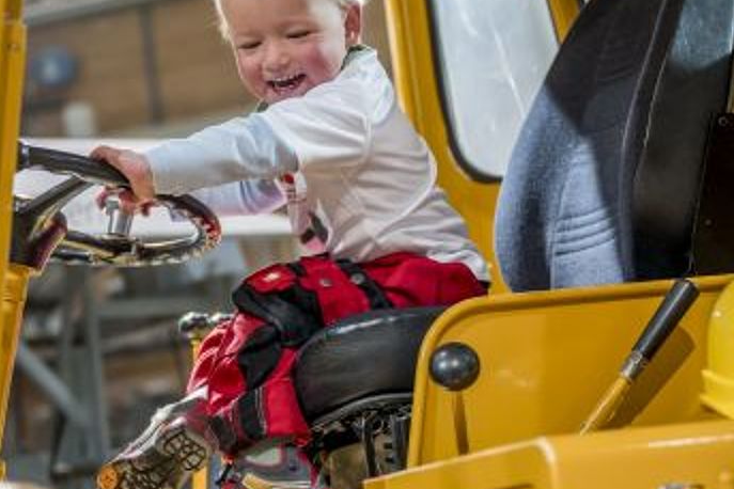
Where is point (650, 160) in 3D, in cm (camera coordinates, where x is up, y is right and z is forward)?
(11, 38, 208)

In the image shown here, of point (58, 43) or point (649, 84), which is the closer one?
point (649, 84)

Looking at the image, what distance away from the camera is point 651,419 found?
6.39 ft

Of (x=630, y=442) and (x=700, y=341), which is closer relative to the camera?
(x=630, y=442)

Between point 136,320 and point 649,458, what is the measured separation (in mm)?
9134

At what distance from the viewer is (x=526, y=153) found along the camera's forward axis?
255 cm

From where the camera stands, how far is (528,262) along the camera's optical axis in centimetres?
251

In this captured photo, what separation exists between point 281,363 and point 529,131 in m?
0.65

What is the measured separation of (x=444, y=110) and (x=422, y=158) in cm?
77

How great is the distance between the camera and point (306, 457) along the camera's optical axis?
2.12m

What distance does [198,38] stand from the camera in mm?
8951

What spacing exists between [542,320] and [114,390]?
342 inches

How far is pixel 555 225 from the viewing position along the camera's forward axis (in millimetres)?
2395

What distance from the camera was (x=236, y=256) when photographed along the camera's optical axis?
945 centimetres

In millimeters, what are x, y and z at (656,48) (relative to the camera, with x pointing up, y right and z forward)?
(276, 407, 2166)

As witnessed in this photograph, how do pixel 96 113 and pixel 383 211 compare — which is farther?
pixel 96 113

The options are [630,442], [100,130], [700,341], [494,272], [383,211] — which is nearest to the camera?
[630,442]

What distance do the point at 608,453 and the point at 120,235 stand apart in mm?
1135

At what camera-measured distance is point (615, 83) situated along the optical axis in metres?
2.34

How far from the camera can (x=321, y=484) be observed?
6.85 ft

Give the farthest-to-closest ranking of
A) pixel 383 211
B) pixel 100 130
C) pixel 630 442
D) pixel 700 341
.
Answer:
pixel 100 130
pixel 383 211
pixel 700 341
pixel 630 442

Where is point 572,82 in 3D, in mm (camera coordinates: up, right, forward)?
(263, 332, 2488)

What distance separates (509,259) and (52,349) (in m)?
8.15
